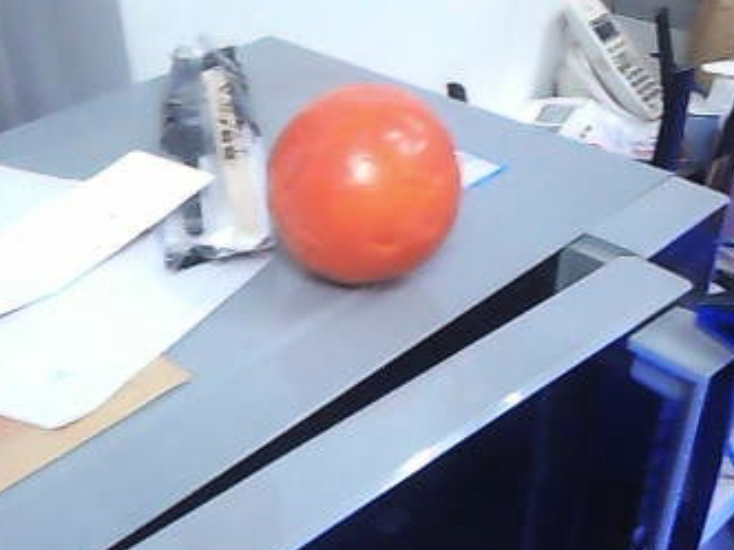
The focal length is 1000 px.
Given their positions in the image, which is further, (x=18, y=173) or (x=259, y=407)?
(x=18, y=173)

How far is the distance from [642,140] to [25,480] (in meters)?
0.829

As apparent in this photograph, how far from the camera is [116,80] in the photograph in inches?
29.40

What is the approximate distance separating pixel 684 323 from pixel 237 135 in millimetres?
230

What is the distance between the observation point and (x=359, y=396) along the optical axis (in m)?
0.365

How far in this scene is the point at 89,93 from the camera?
0.781 meters

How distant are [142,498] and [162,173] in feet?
0.641

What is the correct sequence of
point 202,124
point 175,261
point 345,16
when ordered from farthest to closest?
point 345,16 → point 202,124 → point 175,261

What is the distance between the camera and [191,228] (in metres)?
0.431

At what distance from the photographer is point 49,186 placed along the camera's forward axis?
47.6cm

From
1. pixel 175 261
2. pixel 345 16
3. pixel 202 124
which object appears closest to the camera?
pixel 175 261

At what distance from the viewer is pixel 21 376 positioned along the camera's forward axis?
0.355 m

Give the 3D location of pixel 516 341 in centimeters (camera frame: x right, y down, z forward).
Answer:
(5.7, 2.6, 38.6)

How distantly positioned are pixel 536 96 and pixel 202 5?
497 millimetres

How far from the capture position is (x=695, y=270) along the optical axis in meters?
0.483

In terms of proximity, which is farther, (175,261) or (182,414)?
(175,261)

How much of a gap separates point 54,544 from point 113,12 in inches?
19.89

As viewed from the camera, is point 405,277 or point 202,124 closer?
point 405,277

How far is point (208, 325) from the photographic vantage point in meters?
0.386

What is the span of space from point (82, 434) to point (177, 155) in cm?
19.4

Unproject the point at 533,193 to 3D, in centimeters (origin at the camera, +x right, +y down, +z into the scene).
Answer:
(7.8, -3.8, 47.8)

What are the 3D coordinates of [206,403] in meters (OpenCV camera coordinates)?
(-0.056, 0.045, 0.347)

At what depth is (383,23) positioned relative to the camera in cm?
91.5
